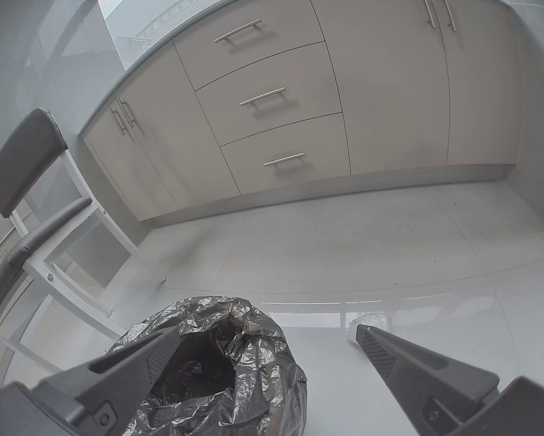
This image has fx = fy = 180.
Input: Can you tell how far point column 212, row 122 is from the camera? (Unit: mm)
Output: 615 mm.
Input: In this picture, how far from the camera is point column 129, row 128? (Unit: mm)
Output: 659 mm.
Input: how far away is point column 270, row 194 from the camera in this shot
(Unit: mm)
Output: 823 mm.
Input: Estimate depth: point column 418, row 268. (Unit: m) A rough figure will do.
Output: 0.39 m.
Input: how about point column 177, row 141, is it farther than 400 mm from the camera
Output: Yes.
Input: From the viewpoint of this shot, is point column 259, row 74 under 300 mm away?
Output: No.
